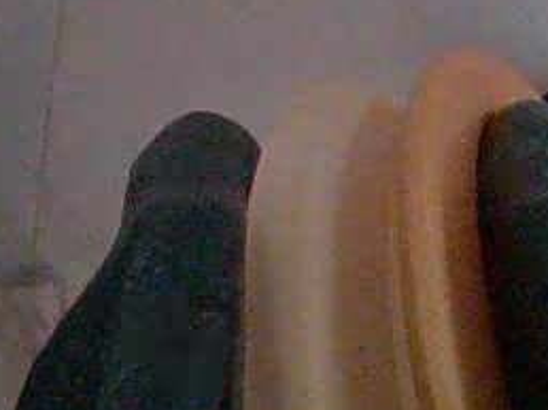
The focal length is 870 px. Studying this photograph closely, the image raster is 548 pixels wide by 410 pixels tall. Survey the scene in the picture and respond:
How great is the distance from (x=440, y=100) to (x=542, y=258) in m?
0.03

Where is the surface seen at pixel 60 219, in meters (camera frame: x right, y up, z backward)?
(-0.168, -0.010, -0.693)

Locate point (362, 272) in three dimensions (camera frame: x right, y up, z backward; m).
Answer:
(0.008, -0.006, -0.077)

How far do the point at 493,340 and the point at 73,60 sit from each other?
0.63m

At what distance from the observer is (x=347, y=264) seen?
77mm

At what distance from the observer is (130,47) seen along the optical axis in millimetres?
656

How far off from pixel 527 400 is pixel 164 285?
0.098 feet

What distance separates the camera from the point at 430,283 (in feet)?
0.24

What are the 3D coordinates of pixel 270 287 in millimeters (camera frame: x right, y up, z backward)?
(0, -7, -77)

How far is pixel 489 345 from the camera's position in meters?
0.07

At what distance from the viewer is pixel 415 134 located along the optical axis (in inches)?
3.38

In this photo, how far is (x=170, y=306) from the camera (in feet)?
0.22

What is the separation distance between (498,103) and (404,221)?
3.0 cm

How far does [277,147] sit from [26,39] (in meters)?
0.62

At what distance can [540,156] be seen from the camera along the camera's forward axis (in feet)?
0.27

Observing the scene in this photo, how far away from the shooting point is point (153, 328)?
66mm

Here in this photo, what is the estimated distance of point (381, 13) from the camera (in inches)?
24.19
